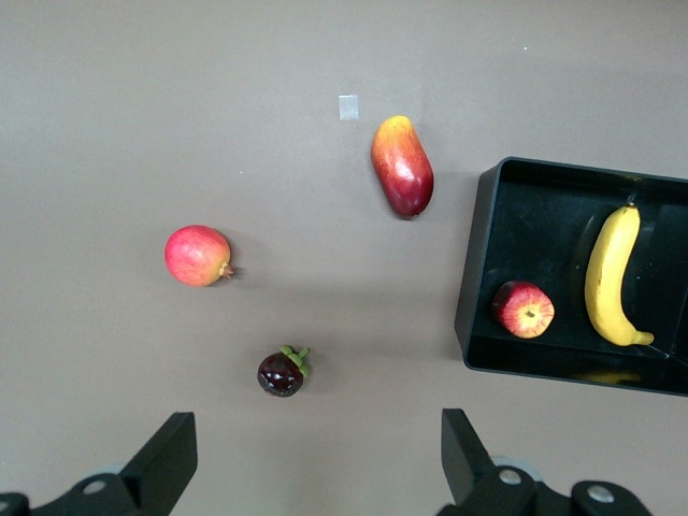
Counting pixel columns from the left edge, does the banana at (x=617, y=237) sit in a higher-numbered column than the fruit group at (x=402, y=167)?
Yes

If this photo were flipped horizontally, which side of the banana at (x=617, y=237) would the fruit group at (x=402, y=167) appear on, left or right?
Right

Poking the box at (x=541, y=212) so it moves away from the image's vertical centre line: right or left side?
Left

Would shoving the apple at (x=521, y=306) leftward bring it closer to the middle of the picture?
Yes

